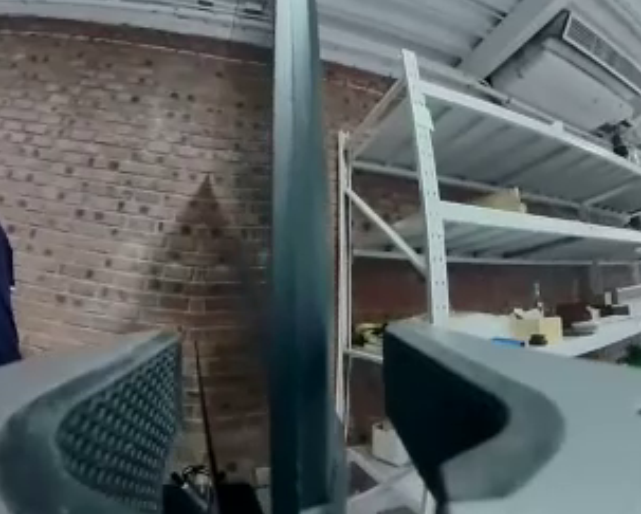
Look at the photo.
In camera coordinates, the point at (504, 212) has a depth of 0.94 metres.
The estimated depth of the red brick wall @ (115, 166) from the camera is 1.17 metres.
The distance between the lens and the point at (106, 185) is 1.15 metres.
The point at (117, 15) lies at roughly 1.16 metres from the camera.
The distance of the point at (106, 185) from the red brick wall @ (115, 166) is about 0.09 metres.
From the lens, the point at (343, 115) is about 1.58 metres away.
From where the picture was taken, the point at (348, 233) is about 1.40 metres away.
